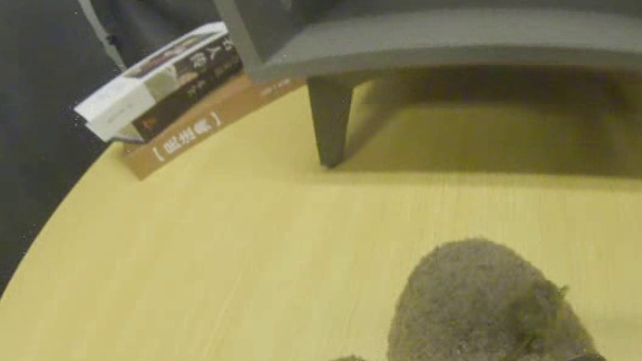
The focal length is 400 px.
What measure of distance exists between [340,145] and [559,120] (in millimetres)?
214

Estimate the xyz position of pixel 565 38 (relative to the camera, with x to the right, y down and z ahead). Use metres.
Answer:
(0.138, -0.107, 0.196)

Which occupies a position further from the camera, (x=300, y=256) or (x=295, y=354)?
(x=300, y=256)

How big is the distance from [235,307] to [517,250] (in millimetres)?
203

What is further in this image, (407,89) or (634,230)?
(407,89)

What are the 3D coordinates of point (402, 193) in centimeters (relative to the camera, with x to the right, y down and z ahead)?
(6.5, 1.2, 31.8)

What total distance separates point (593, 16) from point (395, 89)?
256 mm

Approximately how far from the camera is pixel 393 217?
0.299m

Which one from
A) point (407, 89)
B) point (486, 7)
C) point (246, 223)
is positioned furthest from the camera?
point (407, 89)

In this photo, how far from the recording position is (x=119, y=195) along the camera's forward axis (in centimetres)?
49.4

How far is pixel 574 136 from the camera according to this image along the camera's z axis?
31.6 cm

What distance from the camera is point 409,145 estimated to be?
0.368 metres

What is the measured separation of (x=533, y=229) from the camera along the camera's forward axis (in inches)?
9.73

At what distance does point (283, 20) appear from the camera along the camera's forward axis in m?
0.287

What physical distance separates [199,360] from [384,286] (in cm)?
14.0

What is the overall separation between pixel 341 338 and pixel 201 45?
419 mm

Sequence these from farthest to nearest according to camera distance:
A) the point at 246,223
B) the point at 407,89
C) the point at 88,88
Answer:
the point at 88,88
the point at 407,89
the point at 246,223

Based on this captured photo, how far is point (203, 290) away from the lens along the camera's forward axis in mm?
296

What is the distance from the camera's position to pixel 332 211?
325 millimetres

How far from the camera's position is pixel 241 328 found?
0.253 m

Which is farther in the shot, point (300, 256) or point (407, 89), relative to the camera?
point (407, 89)

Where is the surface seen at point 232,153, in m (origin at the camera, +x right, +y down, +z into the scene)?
(-0.103, -0.038, 0.459)

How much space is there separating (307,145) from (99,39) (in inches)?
29.71
